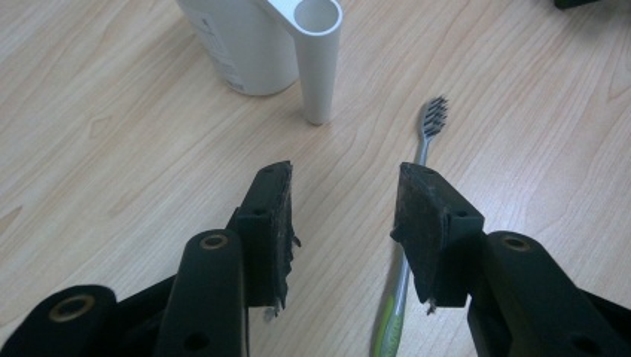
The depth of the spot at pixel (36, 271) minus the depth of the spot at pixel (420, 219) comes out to 0.116m.
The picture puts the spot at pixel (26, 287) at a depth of 0.203m.
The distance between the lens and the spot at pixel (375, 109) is 0.234m.
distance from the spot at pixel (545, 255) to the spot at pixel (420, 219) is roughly 0.030m
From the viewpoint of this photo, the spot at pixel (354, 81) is 0.241m away.
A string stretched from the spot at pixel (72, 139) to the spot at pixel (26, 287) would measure 0.102m.
